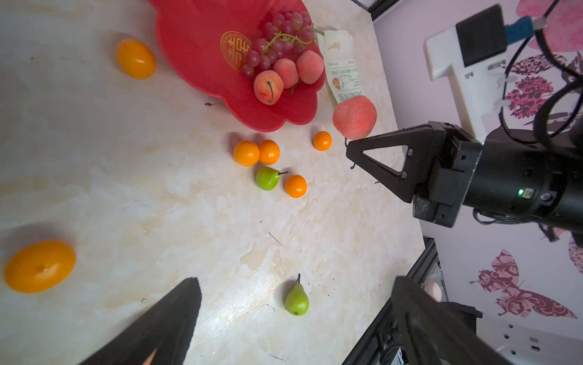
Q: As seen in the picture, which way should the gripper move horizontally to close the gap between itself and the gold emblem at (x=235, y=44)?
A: left
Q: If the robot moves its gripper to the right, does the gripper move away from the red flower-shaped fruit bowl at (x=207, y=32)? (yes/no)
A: yes
